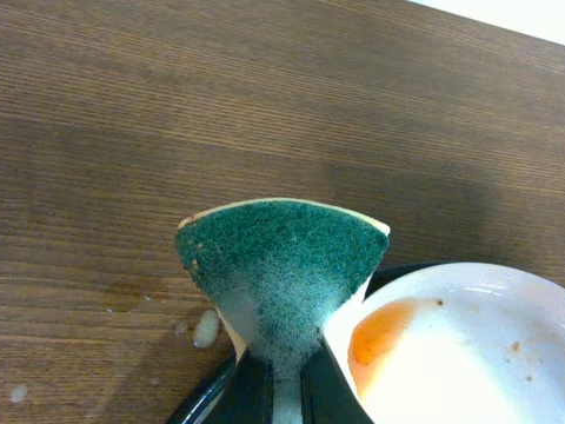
please estimate depth for the point at column 11, row 226
I need it in centimeters. 17.7 cm.
How far does the point at column 462, row 368 lie from the point of view of this shot? I need it in centimeters. 19.5 cm.
quick check: the point at column 210, row 324 or the point at column 391, row 217 closer to cam? The point at column 210, row 324.
Checking: how far is the point at column 15, row 259 from my camera right now? I need it in centimeters. 17.4 cm.
Check if the point at column 540, row 143 is closer to camera than the point at column 22, row 38. (yes/no) No.
